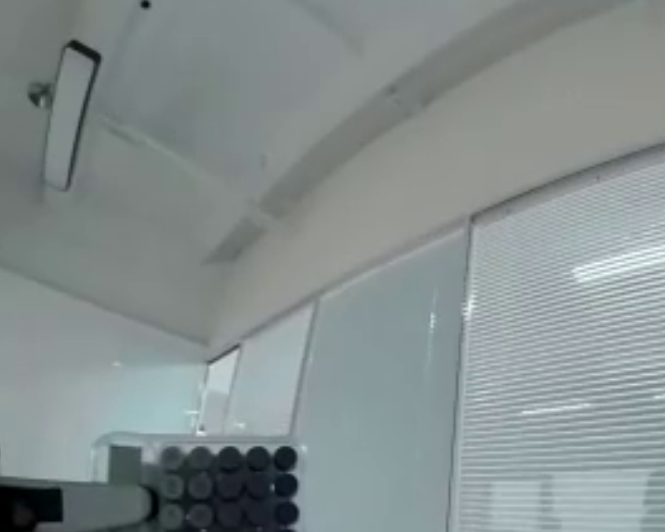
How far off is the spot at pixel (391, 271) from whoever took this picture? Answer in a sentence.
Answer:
The camera sees the spot at pixel (391, 271) at a depth of 173.2 cm.
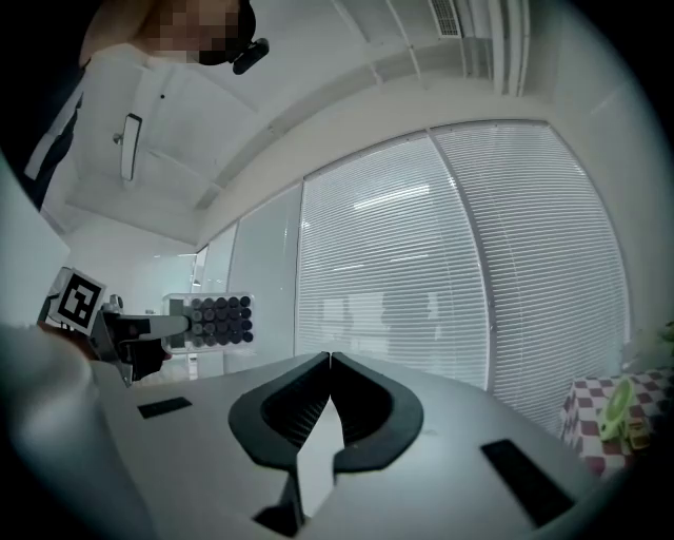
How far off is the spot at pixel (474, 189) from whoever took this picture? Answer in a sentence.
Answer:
The camera sees the spot at pixel (474, 189) at a depth of 61.2 cm.
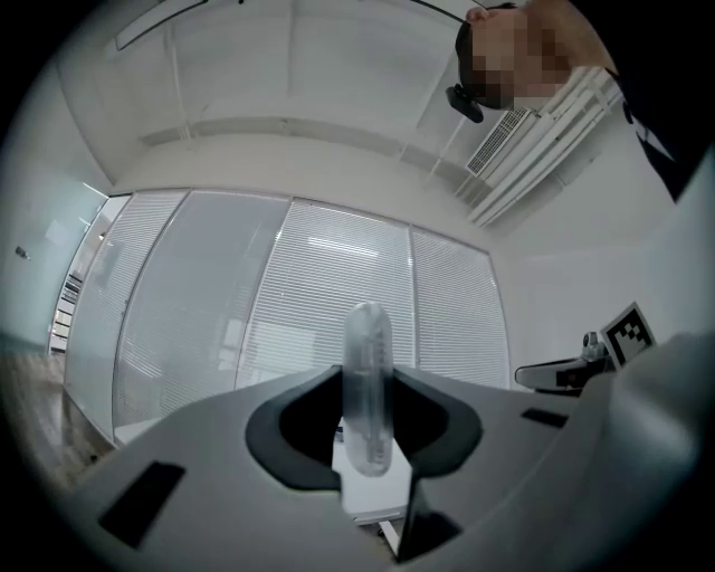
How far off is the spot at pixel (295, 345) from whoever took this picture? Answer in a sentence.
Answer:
The camera sees the spot at pixel (295, 345) at a depth of 87.1 cm.
